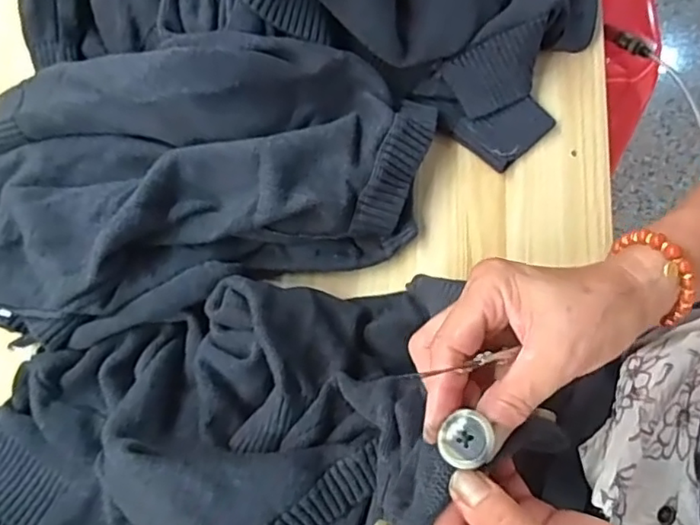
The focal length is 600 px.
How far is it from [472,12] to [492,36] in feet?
0.101

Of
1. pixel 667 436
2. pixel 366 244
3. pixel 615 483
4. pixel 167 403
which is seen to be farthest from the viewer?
pixel 366 244

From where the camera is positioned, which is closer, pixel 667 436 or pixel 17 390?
pixel 667 436

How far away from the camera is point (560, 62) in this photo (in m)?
0.630

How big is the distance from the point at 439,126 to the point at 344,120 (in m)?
0.111

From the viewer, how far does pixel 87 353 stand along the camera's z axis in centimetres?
57.0

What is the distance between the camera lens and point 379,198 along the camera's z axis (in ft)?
1.886

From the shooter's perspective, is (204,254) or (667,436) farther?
(204,254)

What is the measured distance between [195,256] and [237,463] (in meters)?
0.193

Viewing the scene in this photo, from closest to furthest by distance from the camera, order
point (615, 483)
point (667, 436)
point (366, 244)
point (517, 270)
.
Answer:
point (517, 270)
point (667, 436)
point (615, 483)
point (366, 244)

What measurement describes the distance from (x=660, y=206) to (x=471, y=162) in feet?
2.895

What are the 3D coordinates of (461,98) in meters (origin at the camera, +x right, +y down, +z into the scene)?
(0.119, -0.172, 0.622)

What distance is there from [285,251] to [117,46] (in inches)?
10.87

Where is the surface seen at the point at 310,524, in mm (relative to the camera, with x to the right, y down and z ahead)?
(-30, 216, 497)

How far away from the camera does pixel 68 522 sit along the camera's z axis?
522 millimetres

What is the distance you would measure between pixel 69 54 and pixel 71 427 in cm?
37.7

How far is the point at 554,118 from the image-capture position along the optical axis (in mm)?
621

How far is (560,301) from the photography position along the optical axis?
0.270 metres

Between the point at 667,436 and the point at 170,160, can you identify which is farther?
the point at 170,160

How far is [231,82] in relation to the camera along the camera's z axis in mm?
554

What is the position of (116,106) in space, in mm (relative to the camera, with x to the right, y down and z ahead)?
(-206, -140, 569)

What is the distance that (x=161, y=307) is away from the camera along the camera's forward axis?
0.562m

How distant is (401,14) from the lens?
59.8 centimetres
